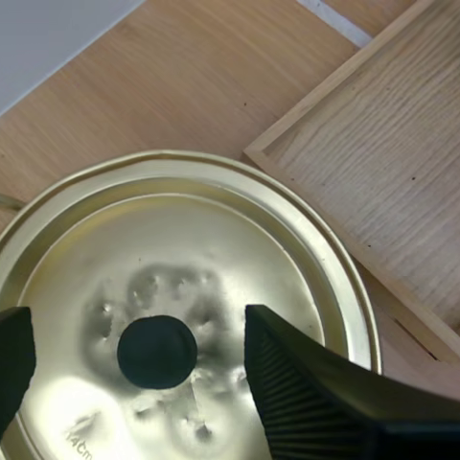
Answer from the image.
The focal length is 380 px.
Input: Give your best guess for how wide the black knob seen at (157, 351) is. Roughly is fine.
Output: 30 mm.
